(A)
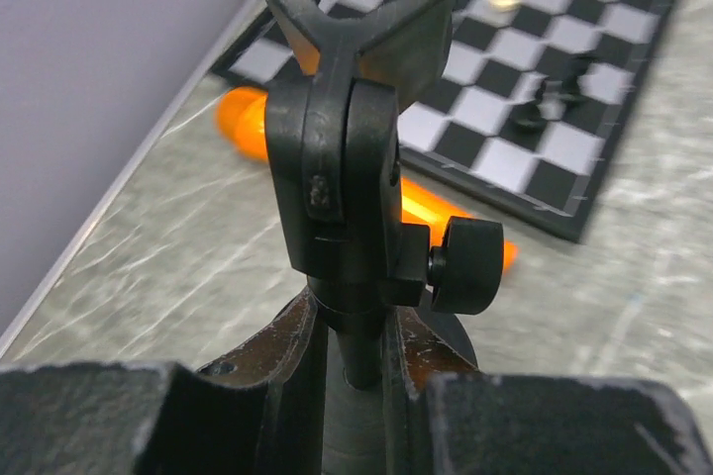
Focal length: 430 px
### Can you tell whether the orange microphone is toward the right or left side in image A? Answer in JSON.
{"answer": "left"}

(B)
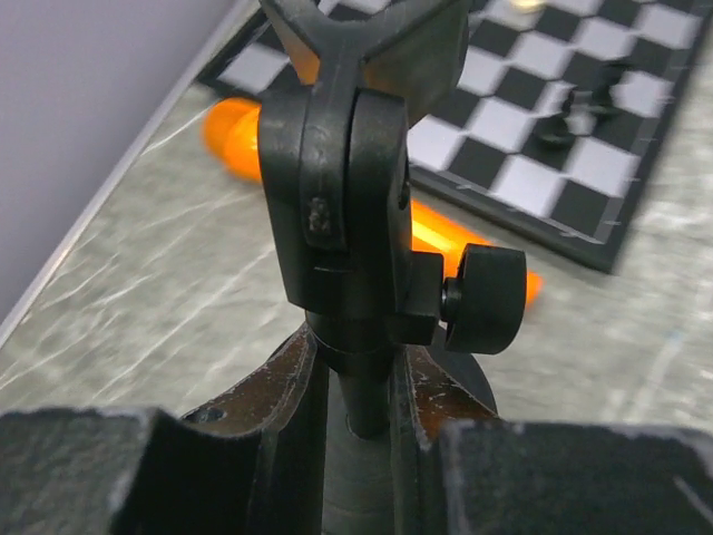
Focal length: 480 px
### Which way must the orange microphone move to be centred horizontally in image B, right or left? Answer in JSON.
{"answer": "right"}

